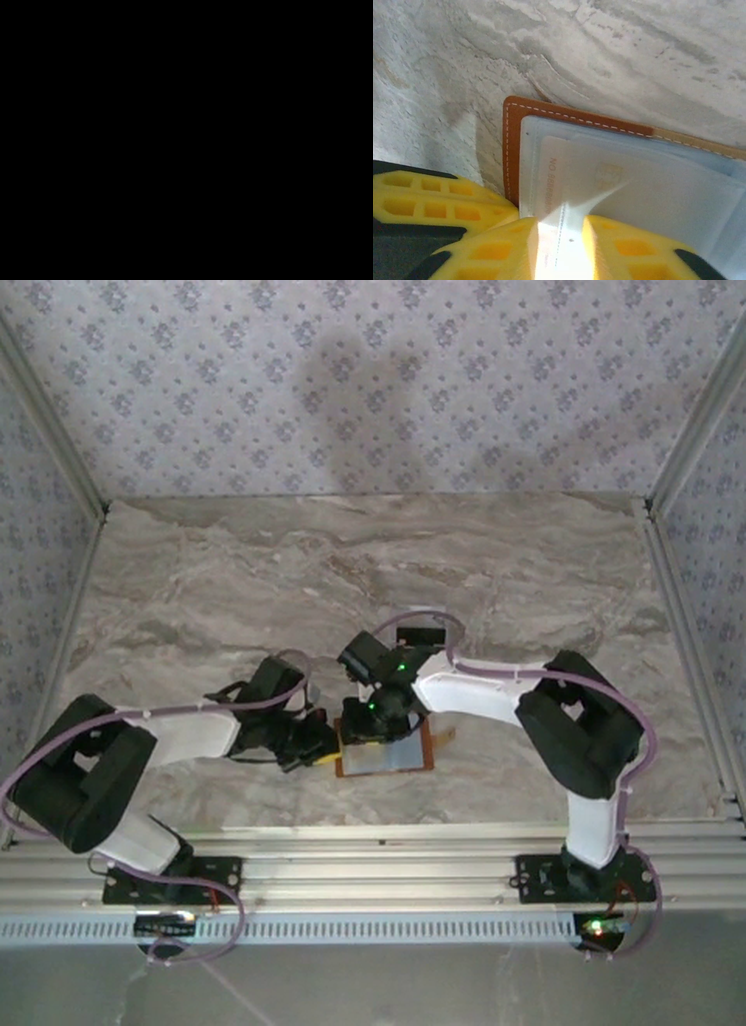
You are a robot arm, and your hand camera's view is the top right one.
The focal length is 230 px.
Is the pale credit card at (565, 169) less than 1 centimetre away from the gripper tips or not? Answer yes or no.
no
